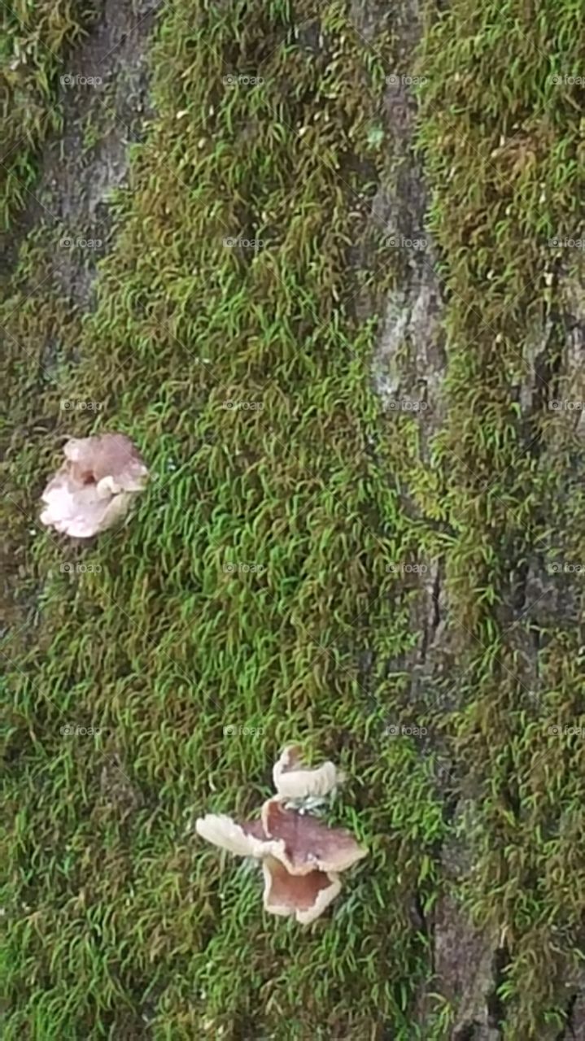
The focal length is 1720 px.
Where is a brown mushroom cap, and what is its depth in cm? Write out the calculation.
Position in the image: (309, 841)
Opposite edges: (263, 818), (355, 862)
Size in the image = sqrt((355 - 263)^2 + (862 - 818)^2) = 102 px
Actual size ≈ 2.5 cm
Distance from the camera = focal length * actual size / size in the image = 1720 * 2.5 / 102 = 42.2 cm
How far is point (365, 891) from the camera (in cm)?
42.9
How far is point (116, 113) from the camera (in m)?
0.45
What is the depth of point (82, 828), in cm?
45.0
